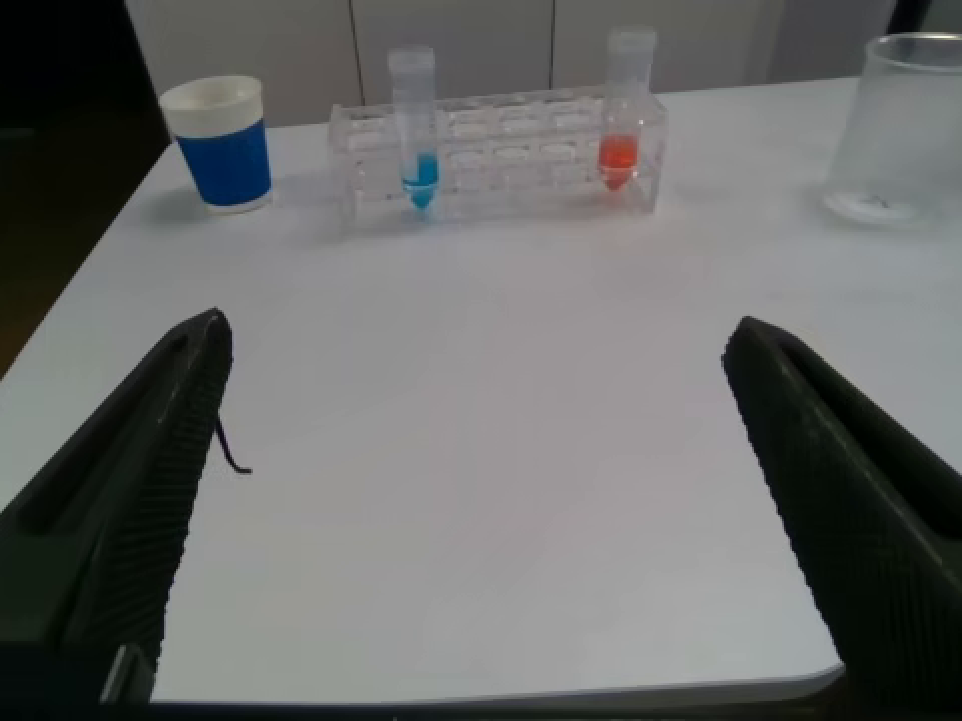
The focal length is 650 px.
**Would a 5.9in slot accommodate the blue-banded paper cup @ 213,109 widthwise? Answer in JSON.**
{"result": true}

